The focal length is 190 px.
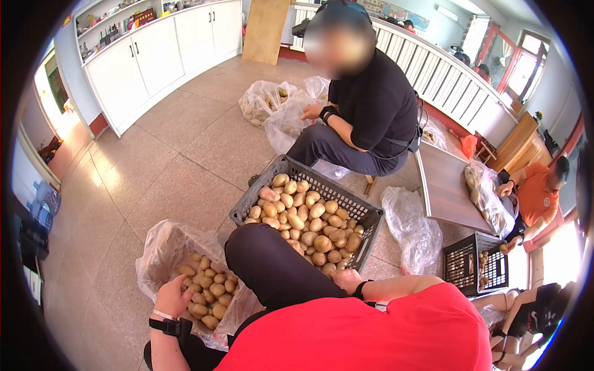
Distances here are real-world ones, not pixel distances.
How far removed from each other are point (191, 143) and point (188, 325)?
1128 millimetres

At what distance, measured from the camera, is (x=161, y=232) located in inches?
24.08

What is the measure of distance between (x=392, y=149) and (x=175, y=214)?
108.0 cm

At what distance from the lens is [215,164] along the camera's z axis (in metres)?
1.035

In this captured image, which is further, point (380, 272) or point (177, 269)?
point (380, 272)

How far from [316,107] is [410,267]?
0.874m

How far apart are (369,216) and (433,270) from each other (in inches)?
23.33

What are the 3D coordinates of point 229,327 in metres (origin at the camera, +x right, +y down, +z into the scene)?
(-0.244, 0.468, 0.485)

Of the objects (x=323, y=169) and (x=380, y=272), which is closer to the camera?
(x=380, y=272)

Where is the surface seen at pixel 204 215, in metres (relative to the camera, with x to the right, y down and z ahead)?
(-0.491, 0.133, 0.867)

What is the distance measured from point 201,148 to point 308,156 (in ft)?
2.561

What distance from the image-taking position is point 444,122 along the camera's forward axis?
60.60 inches

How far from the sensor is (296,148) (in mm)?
717

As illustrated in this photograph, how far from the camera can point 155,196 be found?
874 millimetres

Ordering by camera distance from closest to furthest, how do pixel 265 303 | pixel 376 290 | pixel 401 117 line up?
1. pixel 265 303
2. pixel 376 290
3. pixel 401 117

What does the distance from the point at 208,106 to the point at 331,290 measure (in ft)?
5.006

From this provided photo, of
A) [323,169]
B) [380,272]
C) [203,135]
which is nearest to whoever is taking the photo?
[380,272]

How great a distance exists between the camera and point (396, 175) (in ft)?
3.724

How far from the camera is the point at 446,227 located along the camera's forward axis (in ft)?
3.180

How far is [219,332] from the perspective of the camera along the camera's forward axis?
18.09 inches

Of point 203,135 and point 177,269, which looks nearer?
point 177,269

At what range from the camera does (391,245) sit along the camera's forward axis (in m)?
0.895

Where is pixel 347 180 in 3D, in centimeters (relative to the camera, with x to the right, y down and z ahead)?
(26.5, -5.1, 107.9)
